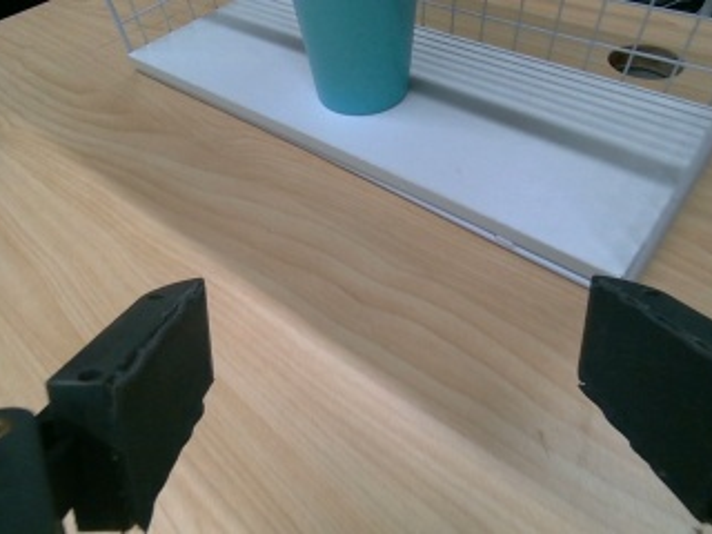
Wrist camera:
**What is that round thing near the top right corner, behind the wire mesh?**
It looks like a round, dark-centred hole set into the wooden surface, like a desk cable grommet.

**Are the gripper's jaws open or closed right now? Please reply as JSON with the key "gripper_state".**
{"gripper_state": "open"}

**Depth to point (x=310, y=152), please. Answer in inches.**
12.2 inches

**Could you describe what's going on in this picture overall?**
A dark two-jawed gripper hovers over a light wood-grain surface. Beyond it sits a pale, partly ridged platform with a teal cup-like container on it, and a white wire grid runs along the back.

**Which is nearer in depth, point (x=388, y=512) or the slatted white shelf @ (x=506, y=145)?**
Point (x=388, y=512)

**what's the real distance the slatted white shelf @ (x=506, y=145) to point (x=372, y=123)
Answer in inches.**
3.3 inches

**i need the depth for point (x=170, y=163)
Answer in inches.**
12.3 inches

